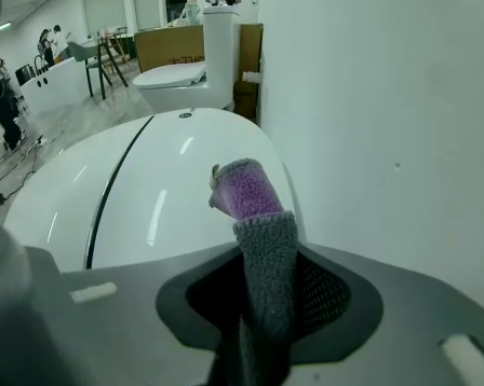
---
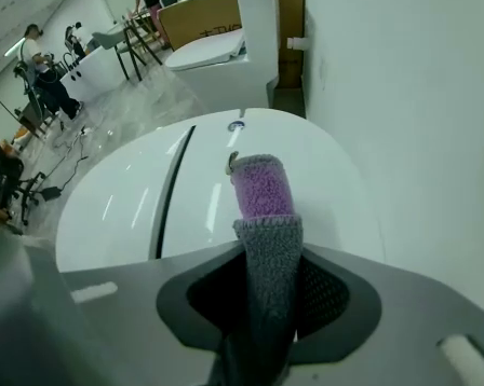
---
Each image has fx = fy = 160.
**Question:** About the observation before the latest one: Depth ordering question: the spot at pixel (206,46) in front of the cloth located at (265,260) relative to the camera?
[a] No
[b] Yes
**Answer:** [a]

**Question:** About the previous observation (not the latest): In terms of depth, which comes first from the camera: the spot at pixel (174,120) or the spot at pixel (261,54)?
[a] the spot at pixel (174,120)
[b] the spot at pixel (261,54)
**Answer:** [a]

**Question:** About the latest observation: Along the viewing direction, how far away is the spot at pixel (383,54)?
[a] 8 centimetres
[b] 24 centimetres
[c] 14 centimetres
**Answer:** [a]

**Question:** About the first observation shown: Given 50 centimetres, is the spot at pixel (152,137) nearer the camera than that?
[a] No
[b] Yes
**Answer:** [b]

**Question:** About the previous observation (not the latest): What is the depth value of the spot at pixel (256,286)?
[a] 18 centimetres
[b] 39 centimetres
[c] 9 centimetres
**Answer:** [c]

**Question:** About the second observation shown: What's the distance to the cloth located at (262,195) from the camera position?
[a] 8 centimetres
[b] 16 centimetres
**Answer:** [a]

